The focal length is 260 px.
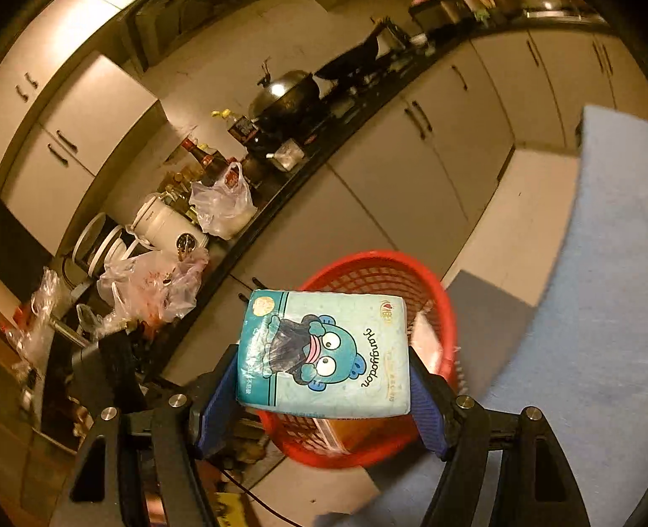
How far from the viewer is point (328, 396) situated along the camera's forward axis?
0.281 feet

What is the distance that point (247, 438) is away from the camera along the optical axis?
99.1cm

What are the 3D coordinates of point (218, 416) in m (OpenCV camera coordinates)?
(-0.035, 0.050, 0.069)

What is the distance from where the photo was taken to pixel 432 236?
947mm

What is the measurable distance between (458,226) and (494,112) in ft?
2.355

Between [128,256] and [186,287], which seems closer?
[186,287]

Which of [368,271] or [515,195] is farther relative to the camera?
[515,195]

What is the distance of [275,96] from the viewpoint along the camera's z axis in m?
0.750

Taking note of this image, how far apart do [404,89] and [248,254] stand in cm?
74.3

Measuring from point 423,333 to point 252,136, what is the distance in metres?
0.716

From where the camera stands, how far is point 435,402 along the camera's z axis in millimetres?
69

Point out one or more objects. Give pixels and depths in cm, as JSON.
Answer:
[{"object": "teal tissue pack", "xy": [327, 352], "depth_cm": 9.5}]

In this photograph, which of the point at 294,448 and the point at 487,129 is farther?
the point at 487,129

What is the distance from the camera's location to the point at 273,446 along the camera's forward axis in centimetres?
100.7

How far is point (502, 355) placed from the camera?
0.804 feet

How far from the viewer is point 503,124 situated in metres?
1.027

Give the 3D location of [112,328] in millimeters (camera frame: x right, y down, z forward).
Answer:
(-657, 189, 577)

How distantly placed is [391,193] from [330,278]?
59.9cm
